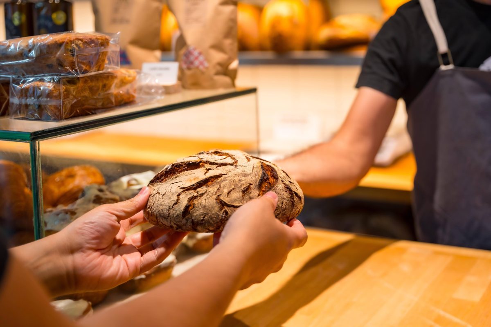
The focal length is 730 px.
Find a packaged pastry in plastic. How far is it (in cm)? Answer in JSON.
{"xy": [70, 95], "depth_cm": 119.5}
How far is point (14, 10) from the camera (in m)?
1.592
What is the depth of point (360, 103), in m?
1.754
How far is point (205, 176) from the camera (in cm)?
114.1
